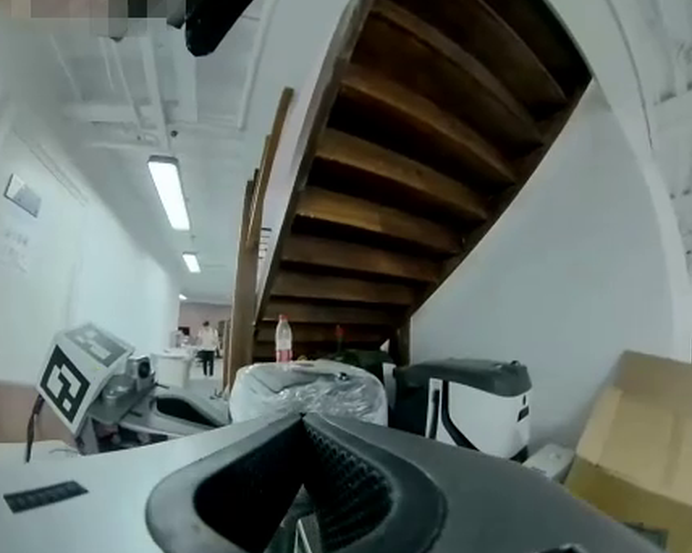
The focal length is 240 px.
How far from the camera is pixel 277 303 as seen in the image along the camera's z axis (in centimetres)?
158.6

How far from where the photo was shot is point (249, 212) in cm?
160.7

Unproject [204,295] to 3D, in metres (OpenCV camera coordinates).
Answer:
(-2.815, 0.350, 4.377)

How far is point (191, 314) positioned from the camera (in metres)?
4.236

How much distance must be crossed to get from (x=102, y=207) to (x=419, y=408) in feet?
8.716

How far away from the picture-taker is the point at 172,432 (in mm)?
150

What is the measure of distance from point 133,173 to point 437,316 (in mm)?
2930

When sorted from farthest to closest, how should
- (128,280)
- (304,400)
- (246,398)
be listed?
(128,280)
(246,398)
(304,400)

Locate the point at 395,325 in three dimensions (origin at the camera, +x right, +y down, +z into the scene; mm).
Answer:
(429, 421, 2083)

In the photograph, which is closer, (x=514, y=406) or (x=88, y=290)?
(x=514, y=406)

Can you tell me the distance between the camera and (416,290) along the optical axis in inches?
75.51

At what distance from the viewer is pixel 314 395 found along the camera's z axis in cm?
73.2

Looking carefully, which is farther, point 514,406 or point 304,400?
point 514,406

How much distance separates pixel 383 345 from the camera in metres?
2.217

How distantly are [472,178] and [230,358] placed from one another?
72.59 inches

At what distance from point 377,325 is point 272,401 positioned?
1.397 m

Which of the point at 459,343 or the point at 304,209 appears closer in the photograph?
the point at 304,209

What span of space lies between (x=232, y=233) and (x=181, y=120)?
7.282 ft

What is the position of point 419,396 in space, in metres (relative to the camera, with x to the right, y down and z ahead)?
(0.395, 0.617, 1.181)

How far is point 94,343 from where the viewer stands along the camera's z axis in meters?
0.152

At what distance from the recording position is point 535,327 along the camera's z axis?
4.026 ft

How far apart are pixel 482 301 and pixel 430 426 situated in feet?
2.819

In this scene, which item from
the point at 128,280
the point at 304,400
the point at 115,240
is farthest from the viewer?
the point at 128,280
